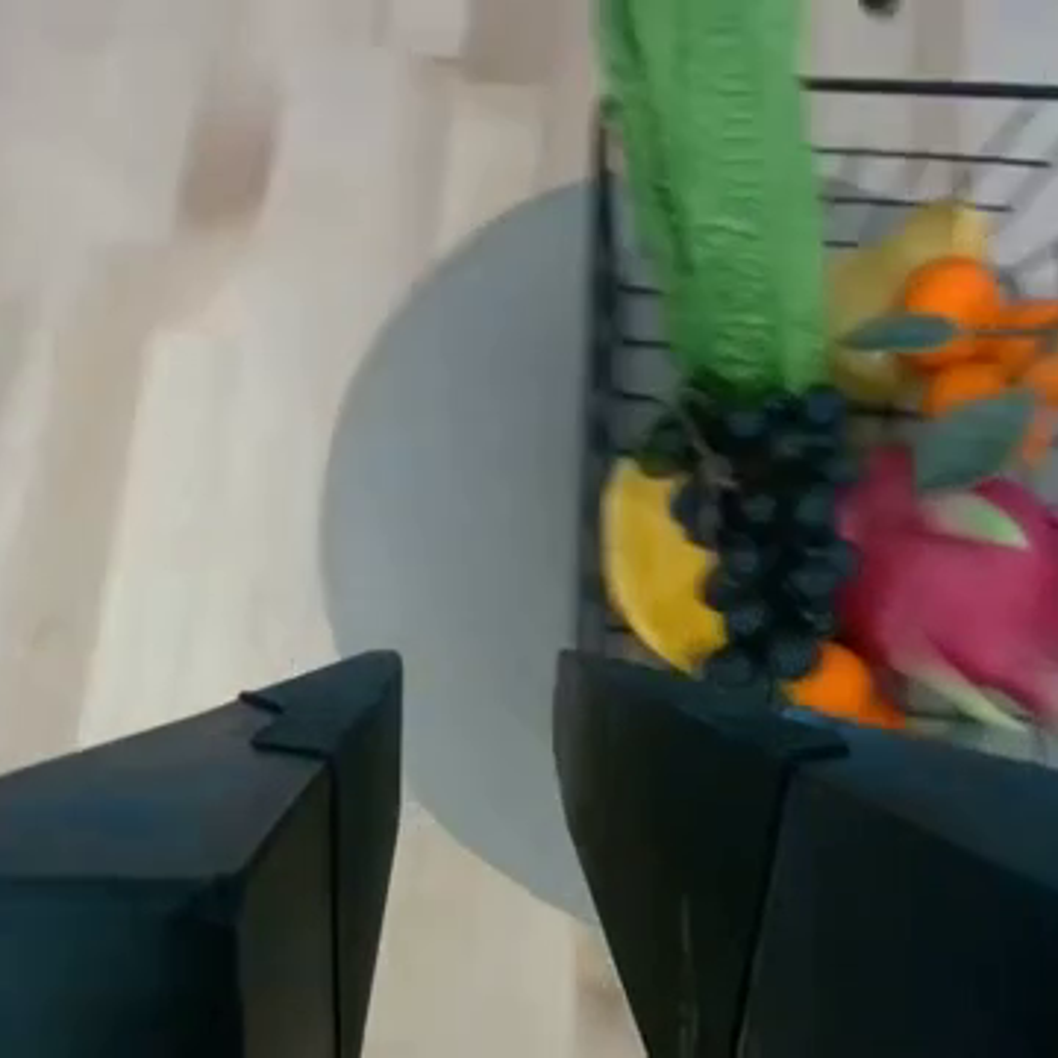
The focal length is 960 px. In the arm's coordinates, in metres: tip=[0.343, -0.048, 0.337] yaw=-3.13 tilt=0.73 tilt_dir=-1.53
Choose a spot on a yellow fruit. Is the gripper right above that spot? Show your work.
Yellow fruit: at (659, 568)
Spot straight below the gripper: (439, 866)
Offset right in the picture ≈ 0.090 m
Offset up in the picture ≈ 0.113 m
Picture right, in the arm's axes = (cos(yaw), sin(yaw)) = (cos(-3.13), sin(-3.13)) = (-1.000, -0.012)
Picture up, in the arm's axes = (-sin(yaw), cos(yaw)) = (0.012, -1.000)
Move = offset right · picture right + offset up · picture up = 0.090 · (-1.000, -0.012) + 0.113 · (0.012, -1.000) = (-0.089, -0.114) m
Goal = tip + move = (0.343, -0.048) + (-0.089, -0.114) = (0.254, -0.162) m
Length of the move = √((-0.089)² + (-0.114)²) = 0.145 m
Lined up (within 0.02 m)? 0.145 ≥ 0.02, so no
